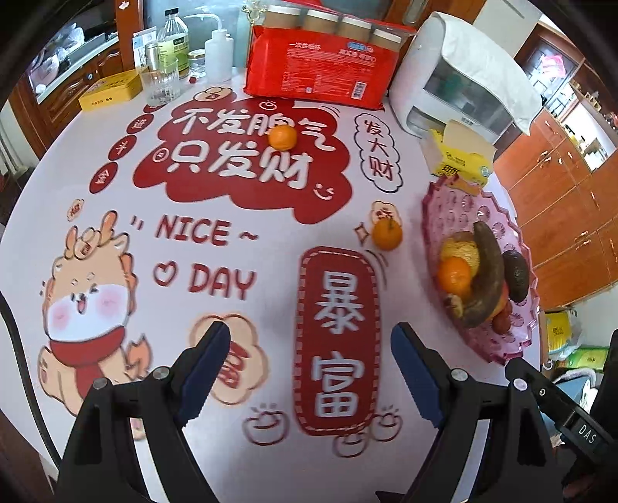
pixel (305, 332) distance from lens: 23.8 cm.
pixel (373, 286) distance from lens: 27.3 cm.
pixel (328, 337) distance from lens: 24.0 cm.
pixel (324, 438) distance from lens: 19.7 cm.
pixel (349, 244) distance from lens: 28.8 cm.
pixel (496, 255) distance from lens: 22.0 cm.
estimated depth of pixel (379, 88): 37.7 cm.
